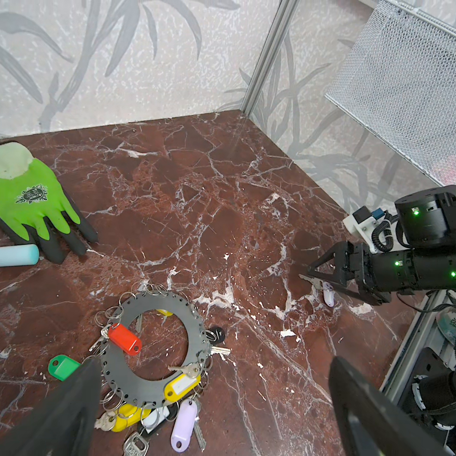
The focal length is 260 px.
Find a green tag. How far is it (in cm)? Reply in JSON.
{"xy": [62, 364], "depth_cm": 30.2}
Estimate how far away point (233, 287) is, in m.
0.442
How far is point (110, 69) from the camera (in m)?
0.537
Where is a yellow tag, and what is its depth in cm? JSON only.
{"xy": [182, 385], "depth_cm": 31.9}
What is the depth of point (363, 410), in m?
0.073
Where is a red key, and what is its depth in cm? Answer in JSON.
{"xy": [121, 336], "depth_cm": 33.2}
